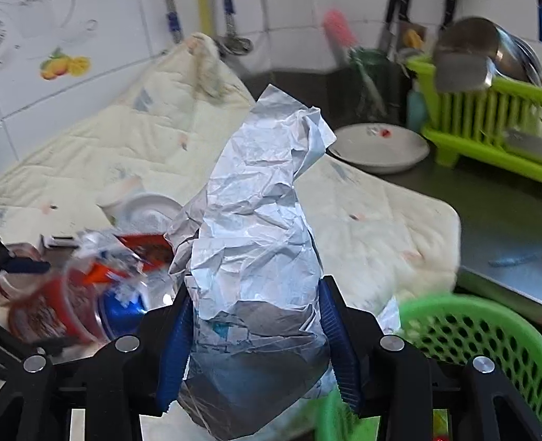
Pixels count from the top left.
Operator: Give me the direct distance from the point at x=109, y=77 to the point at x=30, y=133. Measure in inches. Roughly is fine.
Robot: 8 in
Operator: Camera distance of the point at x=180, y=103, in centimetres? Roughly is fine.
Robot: 52 cm
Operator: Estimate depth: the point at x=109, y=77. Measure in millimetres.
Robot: 524 mm
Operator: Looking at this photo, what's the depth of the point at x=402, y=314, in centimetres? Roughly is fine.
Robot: 33 cm
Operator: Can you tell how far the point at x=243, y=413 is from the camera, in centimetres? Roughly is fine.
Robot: 10 cm
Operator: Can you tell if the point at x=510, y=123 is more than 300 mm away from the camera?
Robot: yep
